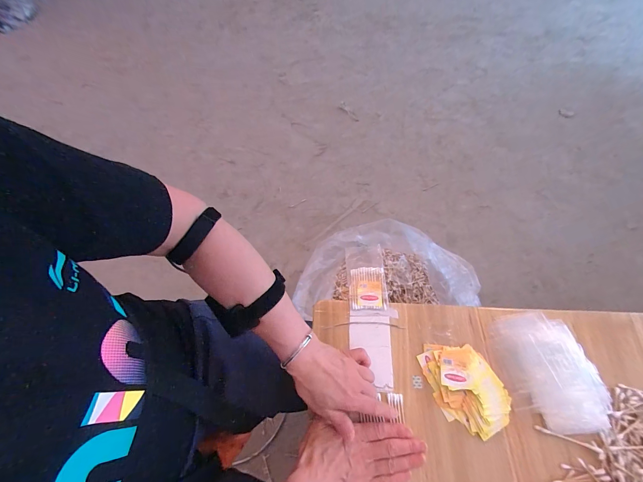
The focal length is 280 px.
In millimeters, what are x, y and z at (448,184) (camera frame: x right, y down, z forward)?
(591, -265, 1300)

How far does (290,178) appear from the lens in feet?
4.914

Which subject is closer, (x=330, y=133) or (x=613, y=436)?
(x=613, y=436)

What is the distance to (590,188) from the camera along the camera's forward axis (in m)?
1.244

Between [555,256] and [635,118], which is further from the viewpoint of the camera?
[635,118]

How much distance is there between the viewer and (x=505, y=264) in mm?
1068

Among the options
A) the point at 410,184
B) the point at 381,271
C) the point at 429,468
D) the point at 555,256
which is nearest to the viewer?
the point at 429,468

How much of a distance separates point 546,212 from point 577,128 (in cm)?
65.6

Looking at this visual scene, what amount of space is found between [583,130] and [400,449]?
73.83 inches

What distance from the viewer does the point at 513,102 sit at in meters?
1.603

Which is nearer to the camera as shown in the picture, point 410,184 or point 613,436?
point 613,436

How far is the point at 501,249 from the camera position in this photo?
1106 mm

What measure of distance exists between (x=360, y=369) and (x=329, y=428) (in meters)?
0.083

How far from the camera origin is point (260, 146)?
5.540 ft

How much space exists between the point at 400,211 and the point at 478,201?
35.3 cm

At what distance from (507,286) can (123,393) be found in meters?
1.164

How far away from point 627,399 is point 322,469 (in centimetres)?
43.2

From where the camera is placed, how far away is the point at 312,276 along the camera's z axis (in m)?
0.881

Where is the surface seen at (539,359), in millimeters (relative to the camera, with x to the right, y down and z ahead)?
(310, 168, 398)

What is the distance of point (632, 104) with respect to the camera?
60.13 inches

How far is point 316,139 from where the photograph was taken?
165.2 centimetres

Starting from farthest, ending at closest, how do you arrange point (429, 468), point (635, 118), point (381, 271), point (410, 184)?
point (635, 118)
point (410, 184)
point (381, 271)
point (429, 468)

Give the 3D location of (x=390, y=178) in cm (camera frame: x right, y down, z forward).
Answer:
(33.4, -30.4, 135.4)
